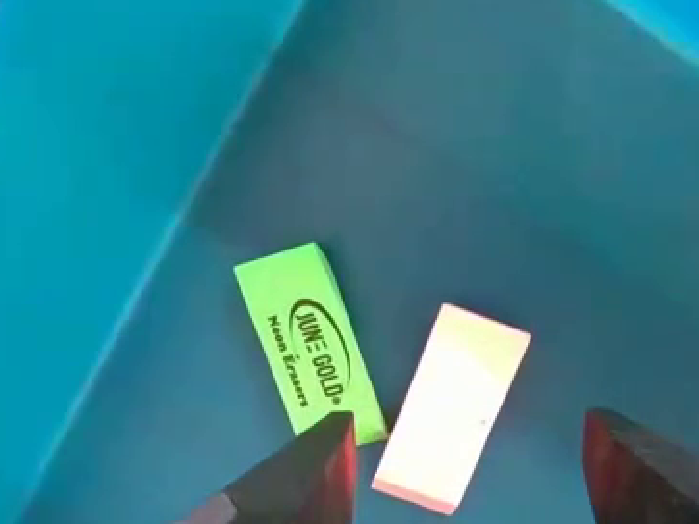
**Question:** Between the claim that the small pink eraser at (476, 347) is further left than the green eraser at (287, 288) and the claim that the green eraser at (287, 288) is further left than the small pink eraser at (476, 347), which is mistaken, the first claim or the second claim?
**Answer:** the first claim

**Question:** If a line-scan sensor read this frame column by column starting from the left edge, which would it capture first, the small pink eraser at (476, 347) or the green eraser at (287, 288)?
**Answer:** the green eraser

